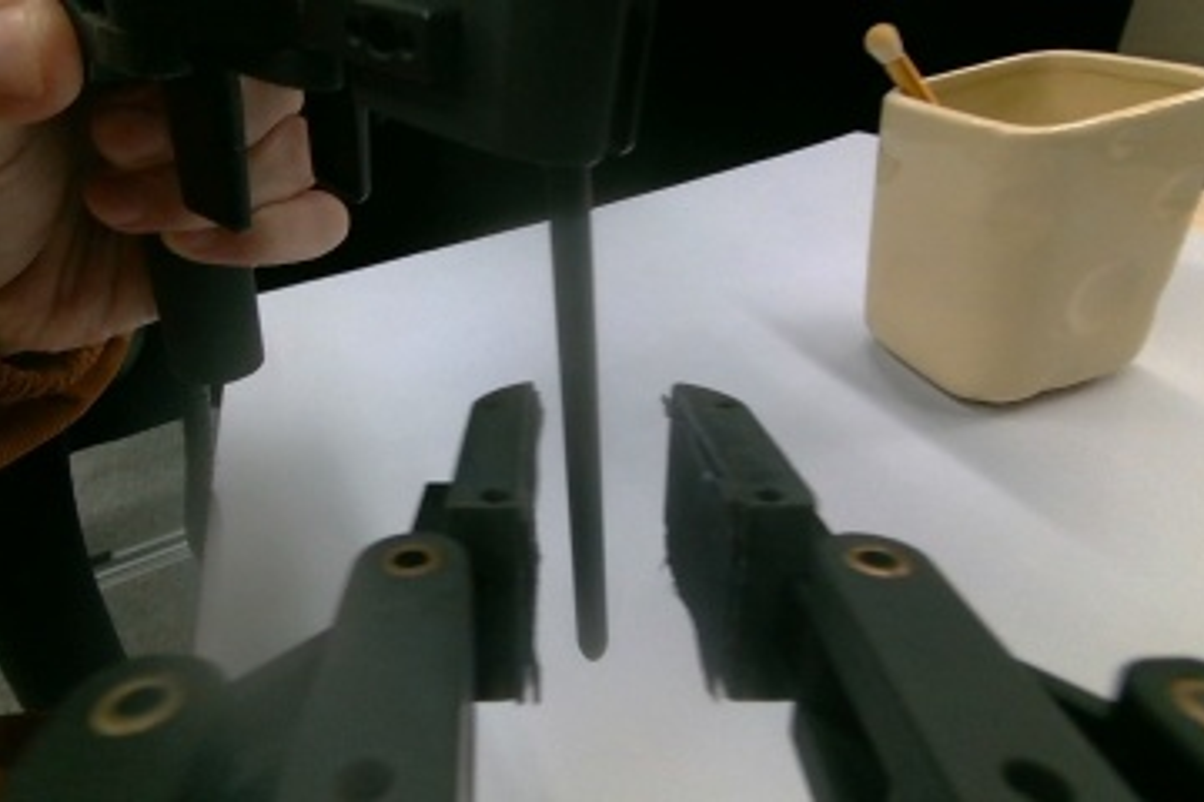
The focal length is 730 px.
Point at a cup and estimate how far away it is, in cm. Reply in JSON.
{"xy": [1041, 175], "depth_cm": 22.5}
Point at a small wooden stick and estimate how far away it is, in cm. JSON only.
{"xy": [884, 41], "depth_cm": 26.6}
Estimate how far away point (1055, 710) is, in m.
0.05
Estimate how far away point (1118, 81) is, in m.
0.26
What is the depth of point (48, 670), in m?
0.45
